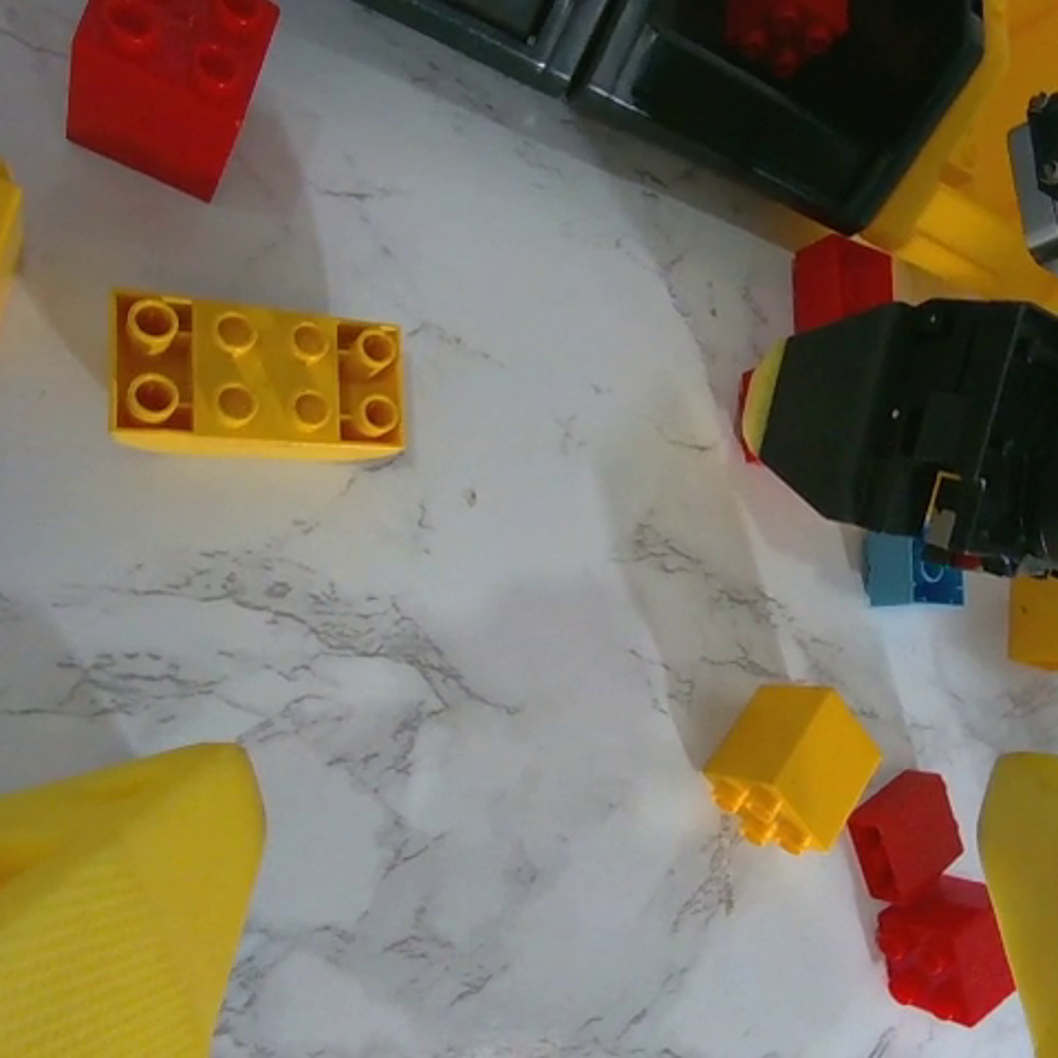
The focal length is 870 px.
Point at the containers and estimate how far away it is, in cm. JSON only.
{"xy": [682, 67], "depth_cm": 24.6}
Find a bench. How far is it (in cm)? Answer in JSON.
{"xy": [525, 552], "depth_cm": 24.7}
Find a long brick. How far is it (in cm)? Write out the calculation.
Pixel: (252, 375)
Edges: (111, 368), (403, 392)
Size in pixels = sqrt((403 - 111)^2 + (392 - 368)^2) = 293 px
Physical size ≈ 6.3 cm
Distance from the camera = focal length * physical size / size in pixels = 870 * 6.3 / 293 = 18.7 cm
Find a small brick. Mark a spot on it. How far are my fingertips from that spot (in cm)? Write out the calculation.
Where the fingertips would meet: pixel (620, 794), depth ≈ 9.5 cm
Small brick: pixel (794, 763), depth ≈ 25.2 cm
Ahead = object depth - fingertip depth = 25.2 - 9.5 = 15.7 cm
Right of the fingertips ≈ 5.2 cm
Down from the fingertips ≈ 4.0 cm
Straight-line distance = sqrt(ahead^2 + right^2 + down^2) = sqrt(15.7^2 + 5.2^2 + 4.0^2) = 17.0 cm
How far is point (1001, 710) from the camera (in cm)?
36.4
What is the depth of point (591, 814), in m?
0.248
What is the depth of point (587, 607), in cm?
25.6
